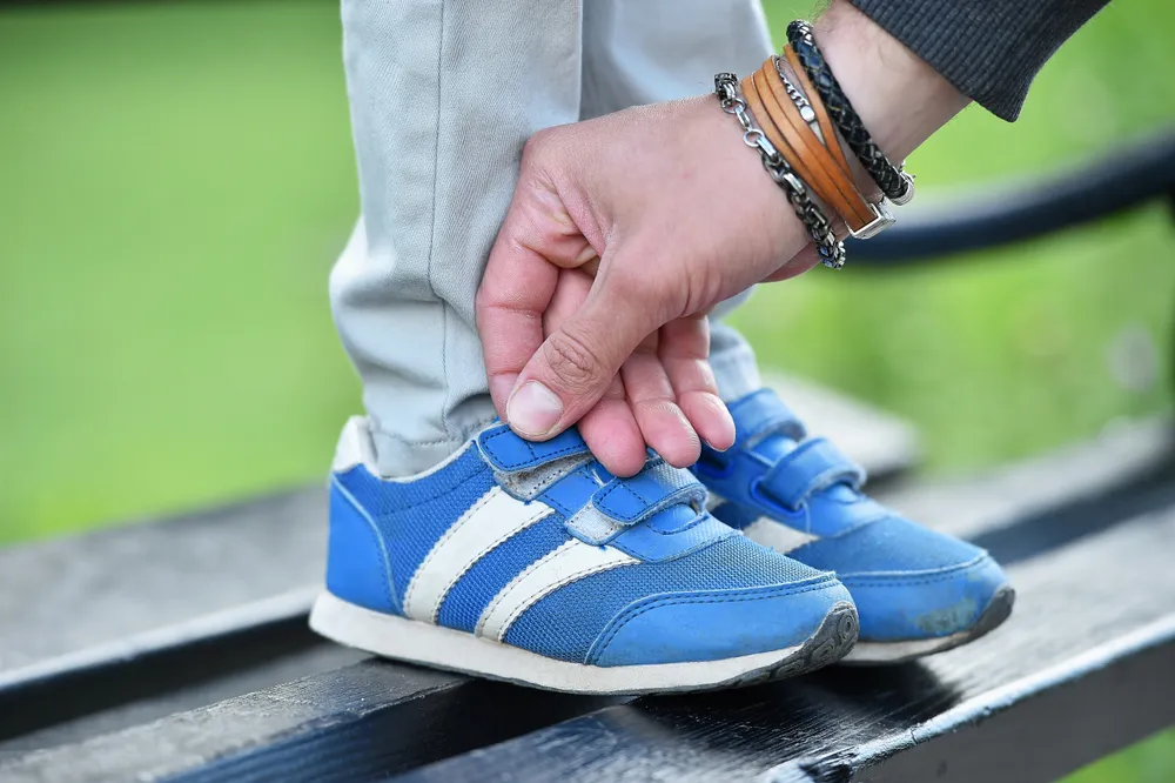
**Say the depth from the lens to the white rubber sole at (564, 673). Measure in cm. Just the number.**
60.1

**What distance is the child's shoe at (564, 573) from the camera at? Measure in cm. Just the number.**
59.9

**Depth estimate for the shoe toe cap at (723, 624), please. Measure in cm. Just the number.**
57.8

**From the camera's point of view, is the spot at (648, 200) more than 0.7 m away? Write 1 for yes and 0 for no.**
0

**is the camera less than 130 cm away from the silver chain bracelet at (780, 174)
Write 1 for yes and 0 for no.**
1

